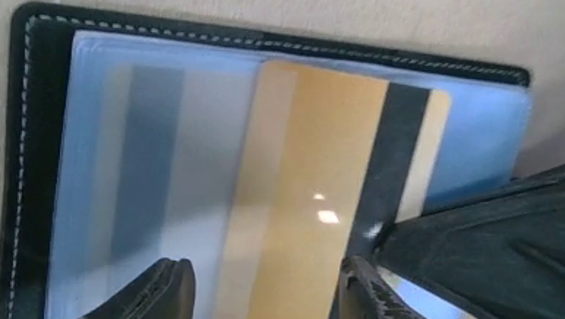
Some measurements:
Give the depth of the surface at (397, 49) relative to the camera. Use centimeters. 18.5 centimeters.
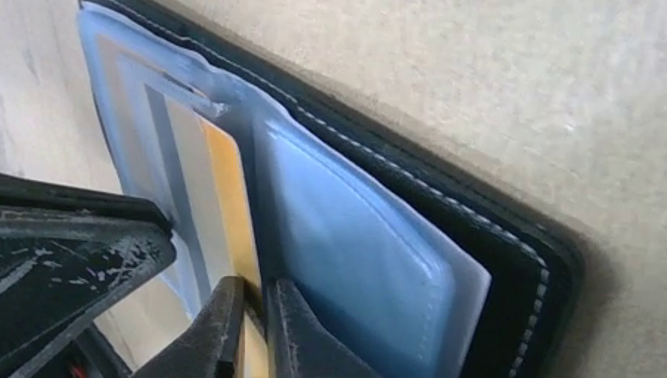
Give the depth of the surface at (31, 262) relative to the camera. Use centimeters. 15.3 centimeters.
